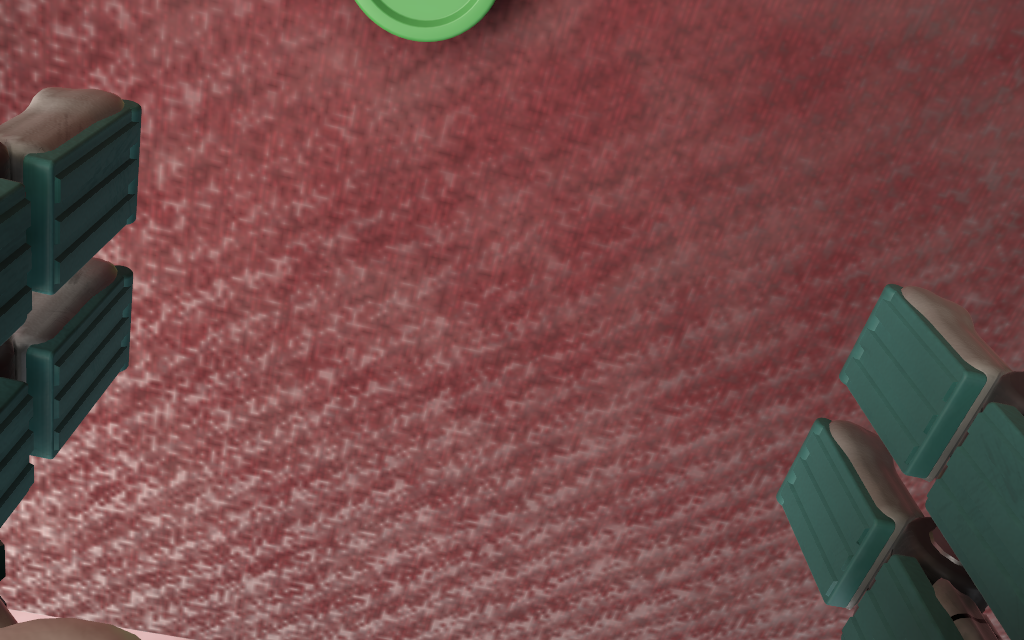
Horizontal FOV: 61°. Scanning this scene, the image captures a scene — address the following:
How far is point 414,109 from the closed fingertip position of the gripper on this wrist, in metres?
0.202

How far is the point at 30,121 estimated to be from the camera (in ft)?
0.373

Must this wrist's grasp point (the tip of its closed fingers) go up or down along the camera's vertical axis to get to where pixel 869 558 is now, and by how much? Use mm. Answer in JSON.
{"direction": "down", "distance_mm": 37}

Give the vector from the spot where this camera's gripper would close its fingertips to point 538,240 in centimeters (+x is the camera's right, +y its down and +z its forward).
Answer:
(1.3, -3.3, 20.9)

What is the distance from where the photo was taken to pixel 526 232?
356 millimetres

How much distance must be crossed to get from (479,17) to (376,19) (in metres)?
0.035

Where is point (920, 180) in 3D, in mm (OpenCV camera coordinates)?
(162, -55, 347)

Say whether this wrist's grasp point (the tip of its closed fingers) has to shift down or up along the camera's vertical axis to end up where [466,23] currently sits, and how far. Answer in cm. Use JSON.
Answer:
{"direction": "up", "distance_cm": 10.0}

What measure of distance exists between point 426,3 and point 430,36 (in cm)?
1.1

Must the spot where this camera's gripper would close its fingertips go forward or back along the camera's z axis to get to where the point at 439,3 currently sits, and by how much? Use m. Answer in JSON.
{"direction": "forward", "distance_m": 0.145}

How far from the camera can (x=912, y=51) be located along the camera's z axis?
32.2 cm

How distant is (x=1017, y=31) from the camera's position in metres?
0.319

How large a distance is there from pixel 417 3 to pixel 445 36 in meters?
0.014

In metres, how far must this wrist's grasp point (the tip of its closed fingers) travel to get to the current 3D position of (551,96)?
0.200

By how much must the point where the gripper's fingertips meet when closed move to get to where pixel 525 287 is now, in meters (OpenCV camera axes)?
(0.008, -0.014, 0.220)

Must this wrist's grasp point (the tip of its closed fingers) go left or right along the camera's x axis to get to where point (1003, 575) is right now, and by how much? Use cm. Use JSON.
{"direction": "right", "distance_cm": 6.2}

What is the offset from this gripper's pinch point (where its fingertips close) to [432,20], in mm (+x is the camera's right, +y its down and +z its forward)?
(-25, -102, 147)

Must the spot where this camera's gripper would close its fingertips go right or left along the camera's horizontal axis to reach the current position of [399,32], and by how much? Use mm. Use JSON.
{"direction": "left", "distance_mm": 36}

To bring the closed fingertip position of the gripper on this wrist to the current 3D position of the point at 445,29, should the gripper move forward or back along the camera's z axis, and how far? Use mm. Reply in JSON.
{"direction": "forward", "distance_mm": 147}

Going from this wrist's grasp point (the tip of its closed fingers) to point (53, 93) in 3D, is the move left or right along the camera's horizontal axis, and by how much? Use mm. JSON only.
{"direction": "left", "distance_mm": 62}
